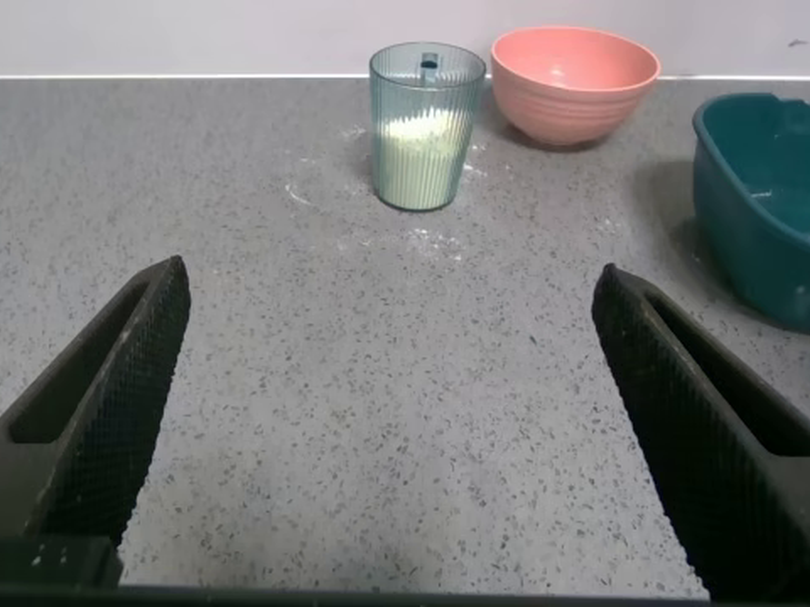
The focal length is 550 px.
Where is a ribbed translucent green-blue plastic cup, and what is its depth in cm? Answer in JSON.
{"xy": [426, 73], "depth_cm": 41.3}
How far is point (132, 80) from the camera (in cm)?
64.5
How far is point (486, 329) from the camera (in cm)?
35.8
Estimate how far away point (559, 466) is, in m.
0.290
